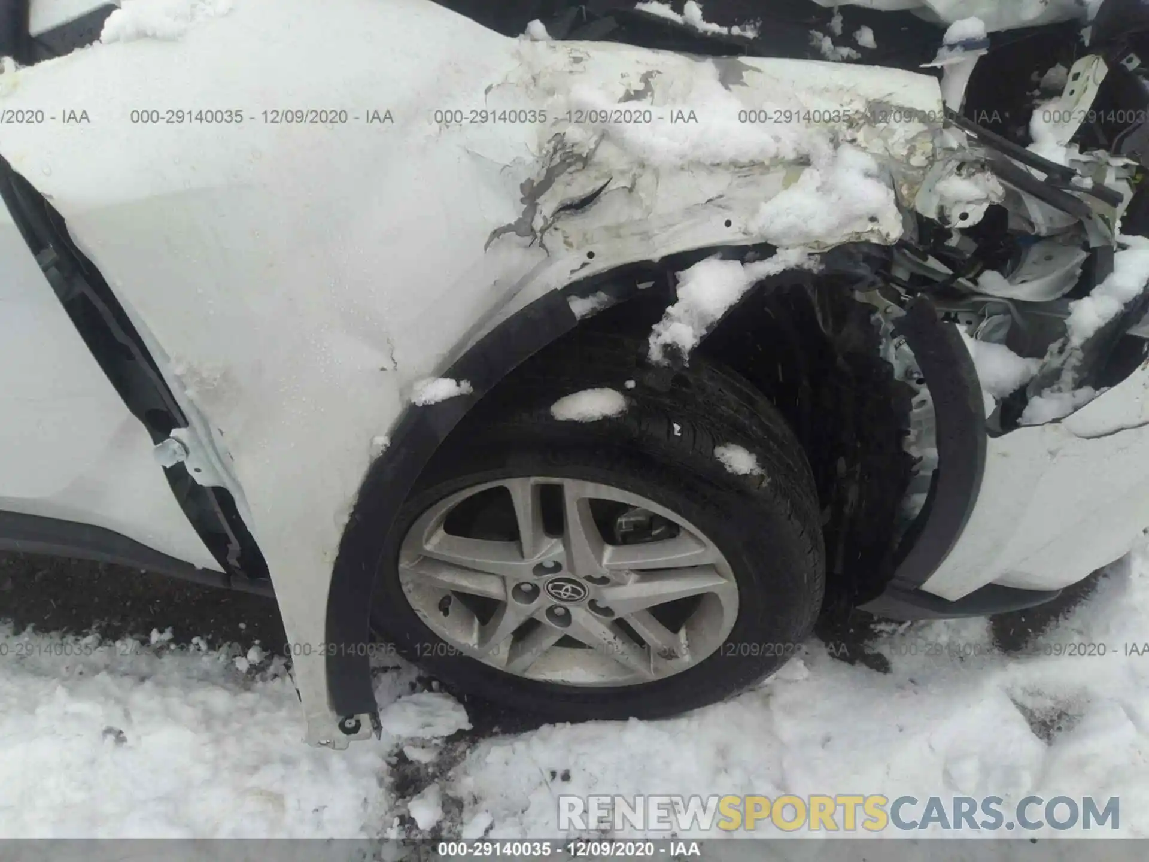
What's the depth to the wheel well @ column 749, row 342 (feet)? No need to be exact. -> 6
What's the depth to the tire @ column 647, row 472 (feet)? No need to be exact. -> 5
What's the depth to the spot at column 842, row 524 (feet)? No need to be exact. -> 6
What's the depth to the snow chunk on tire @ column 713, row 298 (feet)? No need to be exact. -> 4
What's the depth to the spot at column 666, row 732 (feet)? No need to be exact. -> 6
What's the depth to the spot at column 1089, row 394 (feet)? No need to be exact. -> 5
